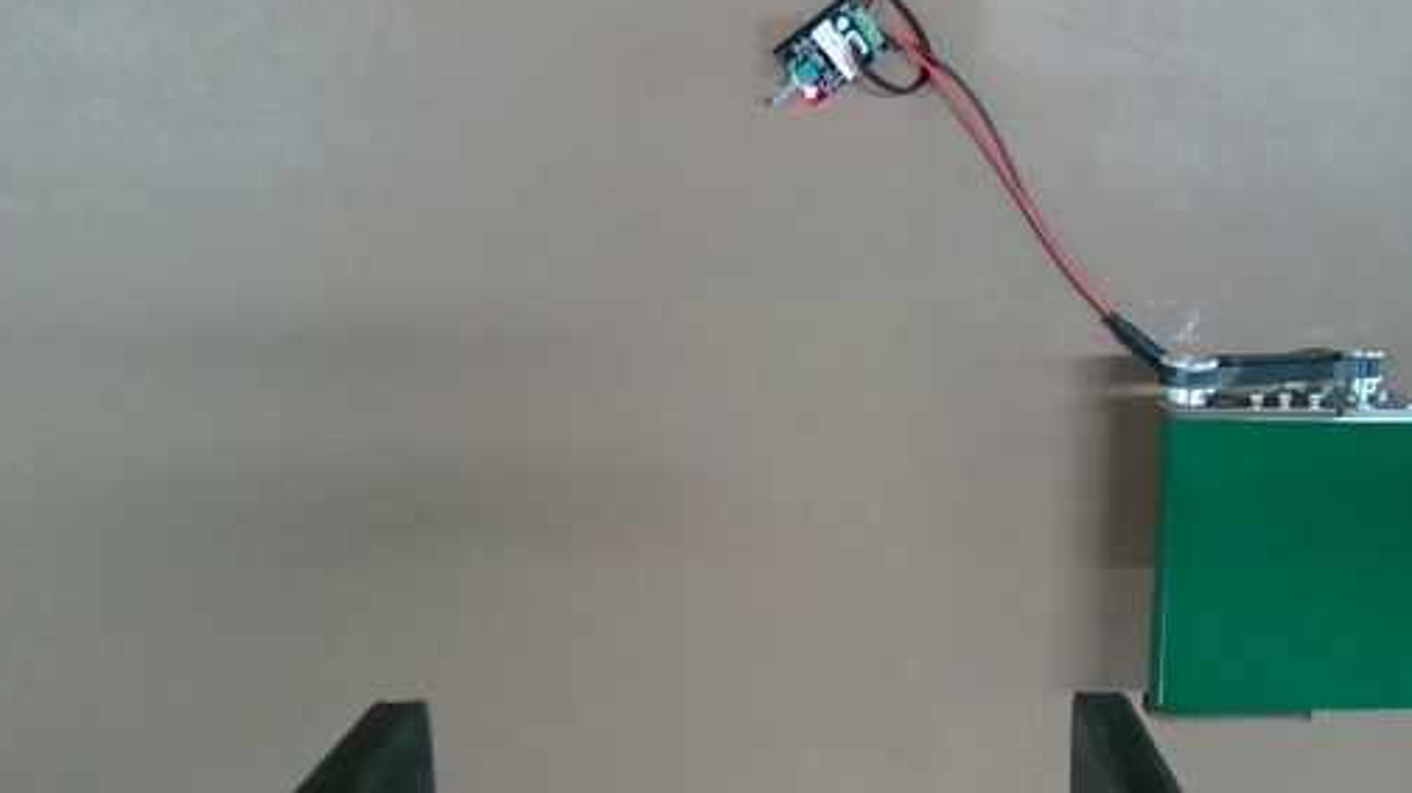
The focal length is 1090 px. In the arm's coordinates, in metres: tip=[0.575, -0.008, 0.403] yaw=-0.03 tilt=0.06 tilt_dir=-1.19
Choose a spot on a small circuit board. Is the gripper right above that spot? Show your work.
Small circuit board: pixel (839, 40)
Where the gripper would land: (788, 319)
Offset right in the image ≈ 0.030 m
Offset up in the image ≈ 0.141 m
Image right, in the arm's axes = (cos(yaw), sin(yaw)) = (cos(-0.03), sin(-0.03)) = (1.000, -0.030)
Image up, in the arm's axes = (-sin(yaw), cos(yaw)) = (0.030, 1.000)
Move = offset right * image right + offset up * image up = 0.030 * (1.000, -0.030) + 0.141 * (0.030, 1.000) = (0.034, 0.140) m
Target = tip + move = (0.575, -0.008) + (0.034, 0.140) = (0.609, 0.132) m
Length of the move = sqrt(0.034^2 + 0.140^2) = 0.144 m
Lined up (within 0.02 m)? 0.144 >= 0.02, so no
